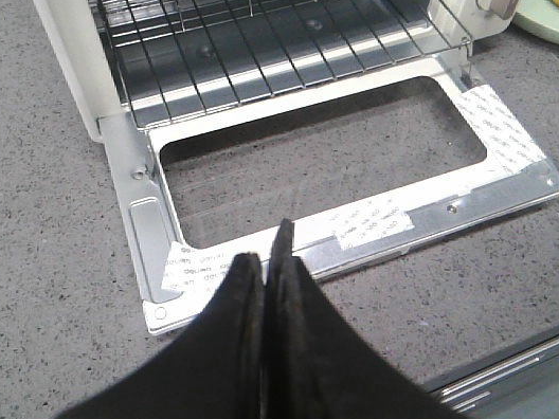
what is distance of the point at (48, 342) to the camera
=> 0.321 meters
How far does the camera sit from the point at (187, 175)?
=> 0.389 meters
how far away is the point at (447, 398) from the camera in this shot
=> 0.312 meters
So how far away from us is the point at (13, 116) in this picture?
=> 0.416 meters
